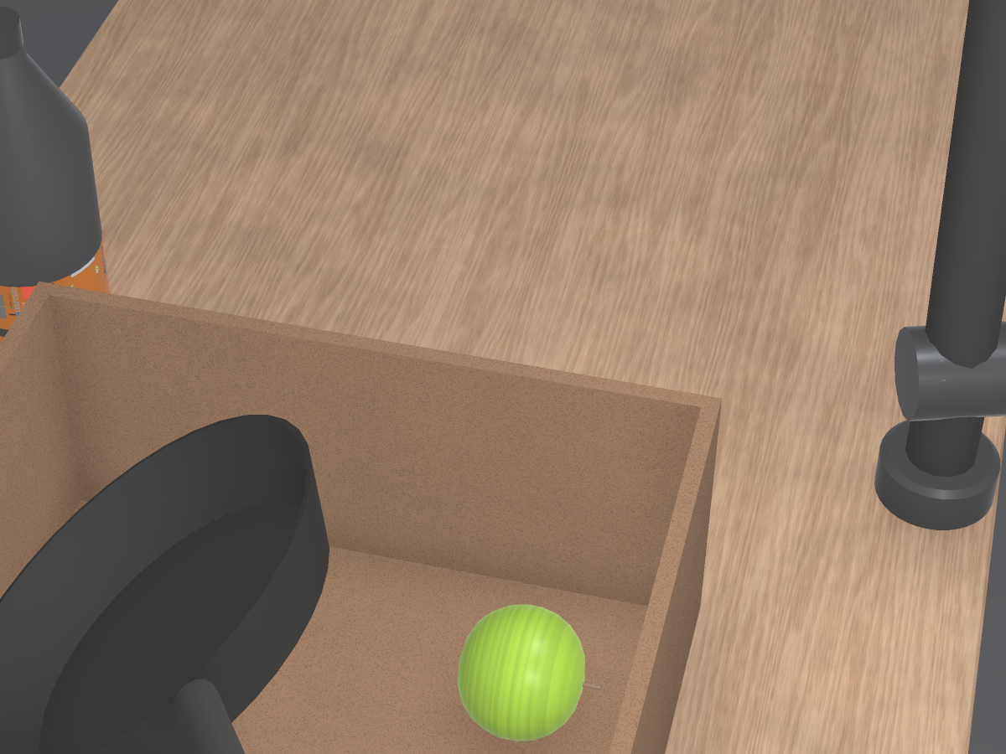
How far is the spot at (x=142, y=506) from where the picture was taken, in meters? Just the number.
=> 1.26
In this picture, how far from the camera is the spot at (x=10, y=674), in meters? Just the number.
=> 1.22
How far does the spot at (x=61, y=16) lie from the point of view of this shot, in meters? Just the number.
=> 3.14
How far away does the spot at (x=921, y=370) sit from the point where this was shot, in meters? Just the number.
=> 1.34
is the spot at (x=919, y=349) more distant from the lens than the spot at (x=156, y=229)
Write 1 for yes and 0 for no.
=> 0
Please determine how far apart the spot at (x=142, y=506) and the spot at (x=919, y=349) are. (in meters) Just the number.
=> 0.46
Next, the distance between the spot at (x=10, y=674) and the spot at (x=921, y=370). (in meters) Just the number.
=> 0.55
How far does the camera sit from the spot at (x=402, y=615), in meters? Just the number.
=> 1.36
